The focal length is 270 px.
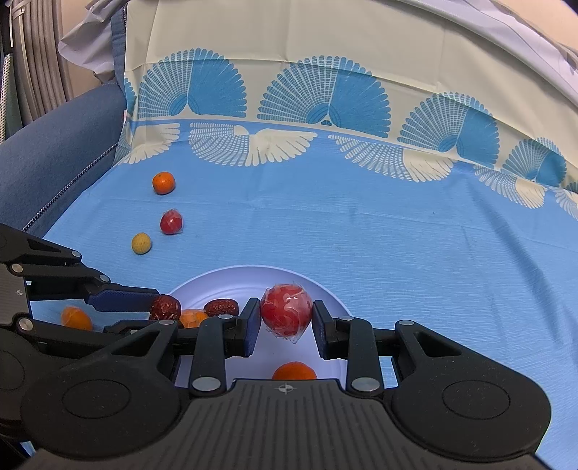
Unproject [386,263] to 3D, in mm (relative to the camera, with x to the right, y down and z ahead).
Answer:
(121, 26, 307)

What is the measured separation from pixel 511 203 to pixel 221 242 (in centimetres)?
54.7

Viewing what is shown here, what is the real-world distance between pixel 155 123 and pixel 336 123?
408 mm

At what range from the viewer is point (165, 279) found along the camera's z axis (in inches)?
11.42

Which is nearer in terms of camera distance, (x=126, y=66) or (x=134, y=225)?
(x=134, y=225)

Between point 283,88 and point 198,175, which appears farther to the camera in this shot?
point 283,88

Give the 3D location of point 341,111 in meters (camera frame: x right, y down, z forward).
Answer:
(0.117, -0.270, 0.509)

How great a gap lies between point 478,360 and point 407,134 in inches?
22.46

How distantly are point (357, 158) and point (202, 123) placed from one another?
0.343 metres

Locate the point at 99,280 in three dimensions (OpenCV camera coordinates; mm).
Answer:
(-117, 24, 141)

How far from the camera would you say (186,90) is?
19.75 inches

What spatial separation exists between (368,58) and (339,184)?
11.48 inches

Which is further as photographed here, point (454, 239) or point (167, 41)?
point (167, 41)

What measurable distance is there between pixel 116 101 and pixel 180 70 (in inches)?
6.56

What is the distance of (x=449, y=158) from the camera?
1.620 ft

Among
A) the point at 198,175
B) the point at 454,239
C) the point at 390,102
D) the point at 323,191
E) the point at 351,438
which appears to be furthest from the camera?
the point at 390,102

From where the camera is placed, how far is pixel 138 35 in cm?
43.4

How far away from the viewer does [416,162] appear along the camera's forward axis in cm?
48.2

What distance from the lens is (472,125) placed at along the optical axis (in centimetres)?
46.7

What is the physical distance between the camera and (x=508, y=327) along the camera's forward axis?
0.748ft

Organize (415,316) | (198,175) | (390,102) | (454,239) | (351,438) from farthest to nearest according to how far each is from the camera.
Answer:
(390,102) > (198,175) > (454,239) > (415,316) > (351,438)

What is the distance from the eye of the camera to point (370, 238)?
337mm

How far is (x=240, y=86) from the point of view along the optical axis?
49.8 centimetres
